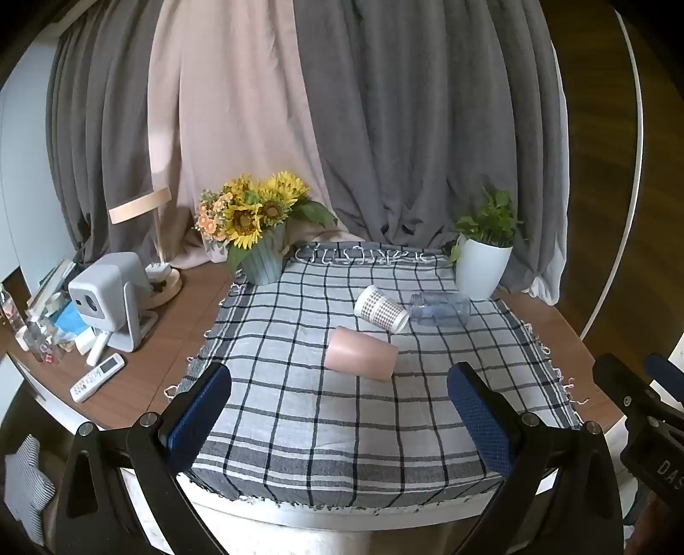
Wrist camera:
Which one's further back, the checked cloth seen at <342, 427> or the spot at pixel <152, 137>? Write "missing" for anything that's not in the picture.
spot at pixel <152, 137>
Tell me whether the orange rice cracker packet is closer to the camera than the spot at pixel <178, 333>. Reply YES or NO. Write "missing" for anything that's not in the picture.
missing
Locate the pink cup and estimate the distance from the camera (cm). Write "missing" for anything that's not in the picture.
<360, 352>, 39.3 cm
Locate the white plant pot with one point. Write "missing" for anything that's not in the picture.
<481, 267>
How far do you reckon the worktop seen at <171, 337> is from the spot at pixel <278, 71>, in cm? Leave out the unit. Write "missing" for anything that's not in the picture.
68.0
